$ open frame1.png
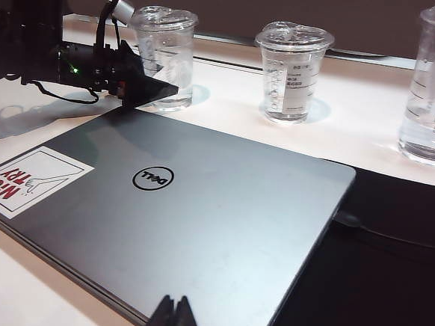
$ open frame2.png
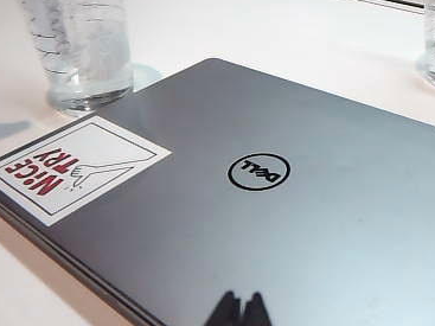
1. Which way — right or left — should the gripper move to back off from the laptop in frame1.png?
Right.
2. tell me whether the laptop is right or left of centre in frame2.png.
Right.
